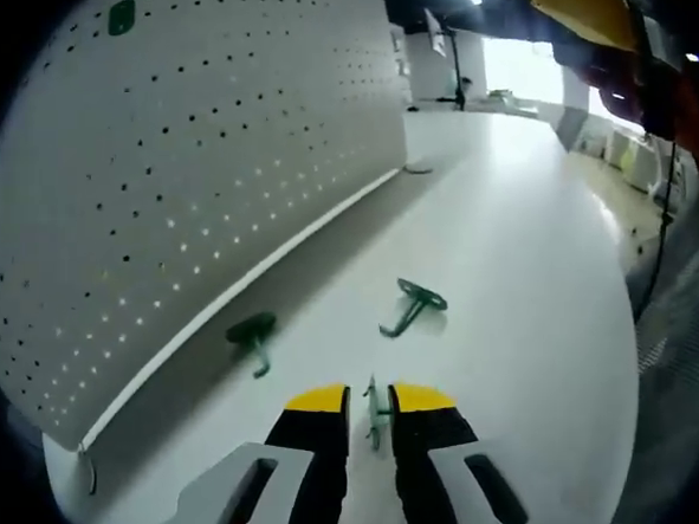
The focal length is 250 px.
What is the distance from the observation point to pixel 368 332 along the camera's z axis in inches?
7.13

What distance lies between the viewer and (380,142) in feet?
1.251

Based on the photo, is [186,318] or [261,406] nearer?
[261,406]

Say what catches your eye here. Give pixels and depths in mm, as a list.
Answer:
- thin green hook (373, 418): 128 mm
- white pegboard mounting plate (183, 179): 174 mm
- table (515, 250): 218 mm

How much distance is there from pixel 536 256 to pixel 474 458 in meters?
0.231

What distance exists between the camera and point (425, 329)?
173mm

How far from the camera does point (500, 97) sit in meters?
2.368

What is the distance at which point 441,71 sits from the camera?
3.552m

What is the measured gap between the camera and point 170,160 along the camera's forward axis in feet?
0.520

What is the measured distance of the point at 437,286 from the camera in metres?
0.204

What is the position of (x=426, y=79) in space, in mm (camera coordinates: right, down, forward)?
(1438, -3597, 3819)

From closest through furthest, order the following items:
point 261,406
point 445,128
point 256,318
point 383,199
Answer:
point 261,406, point 256,318, point 383,199, point 445,128

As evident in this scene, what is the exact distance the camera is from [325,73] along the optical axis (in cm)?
25.1

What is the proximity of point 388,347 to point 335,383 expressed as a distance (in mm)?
45

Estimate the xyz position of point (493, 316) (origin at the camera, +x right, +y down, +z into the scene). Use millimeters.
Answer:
(110, 41, 166)

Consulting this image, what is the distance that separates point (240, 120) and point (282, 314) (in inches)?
7.38

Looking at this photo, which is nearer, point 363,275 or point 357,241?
point 363,275

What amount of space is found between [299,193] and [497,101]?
11.537 ft
